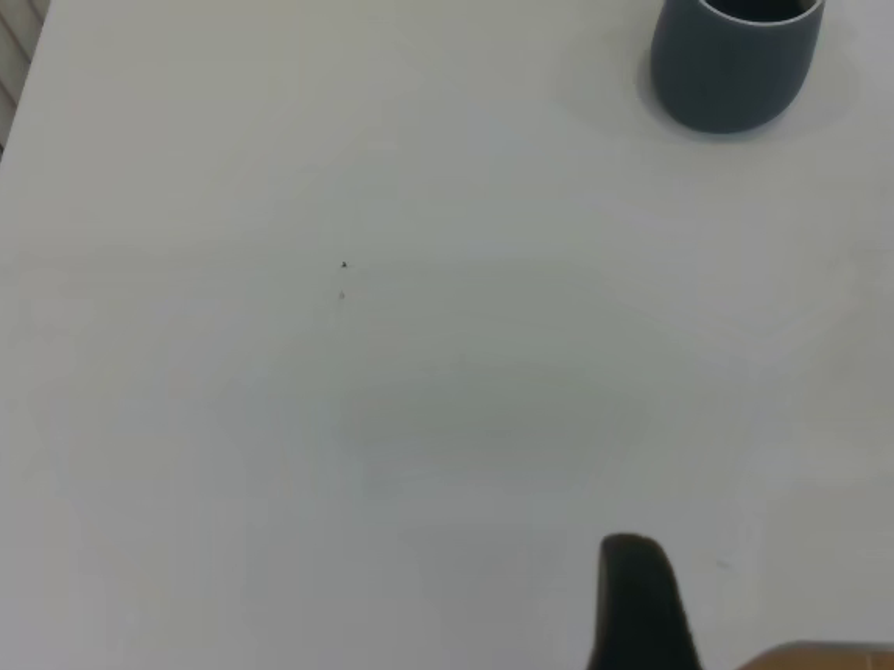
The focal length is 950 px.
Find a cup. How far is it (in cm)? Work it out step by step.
Pixel: (732, 70)
Opposite edges: (650, 67), (809, 67)
Apparent size = 809 - 650 = 159 px
Real size ≈ 9.3 cm
Distance = focal length × real size / apparent size = 950 × 9.3 / 159 = 55.6 cm
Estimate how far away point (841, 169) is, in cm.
58.7
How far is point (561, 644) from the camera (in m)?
0.098
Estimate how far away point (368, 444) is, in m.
0.515
